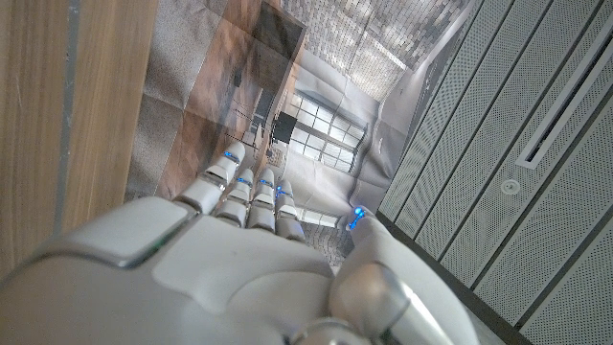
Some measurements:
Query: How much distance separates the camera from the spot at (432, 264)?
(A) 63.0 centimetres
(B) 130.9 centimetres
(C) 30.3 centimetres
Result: (B)
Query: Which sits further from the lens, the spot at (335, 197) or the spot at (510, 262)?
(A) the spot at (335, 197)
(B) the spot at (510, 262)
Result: (B)
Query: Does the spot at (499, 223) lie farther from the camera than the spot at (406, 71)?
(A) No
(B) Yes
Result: (B)
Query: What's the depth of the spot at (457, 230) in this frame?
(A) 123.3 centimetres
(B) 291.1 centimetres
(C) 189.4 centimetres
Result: (A)
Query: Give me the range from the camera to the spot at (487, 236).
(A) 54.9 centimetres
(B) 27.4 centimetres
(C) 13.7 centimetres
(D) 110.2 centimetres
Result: (D)
